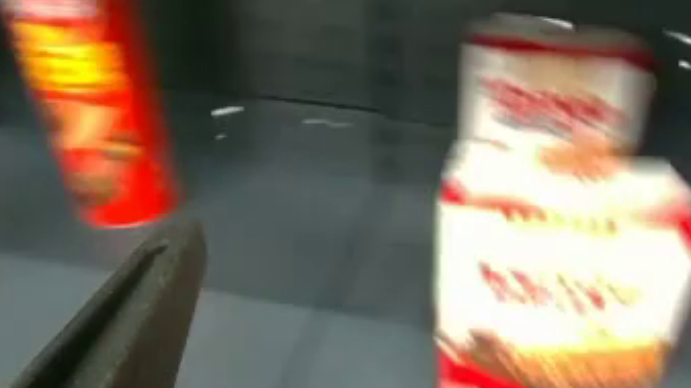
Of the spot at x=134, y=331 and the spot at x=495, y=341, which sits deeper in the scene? The spot at x=495, y=341.
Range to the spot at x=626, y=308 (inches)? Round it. 10 inches.
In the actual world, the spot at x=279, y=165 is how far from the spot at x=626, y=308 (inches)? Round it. 13 inches.
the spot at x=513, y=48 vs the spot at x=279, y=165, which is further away The spot at x=279, y=165.
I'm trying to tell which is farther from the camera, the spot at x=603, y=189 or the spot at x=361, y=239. The spot at x=361, y=239.
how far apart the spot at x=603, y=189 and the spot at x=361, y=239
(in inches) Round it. 9 inches.
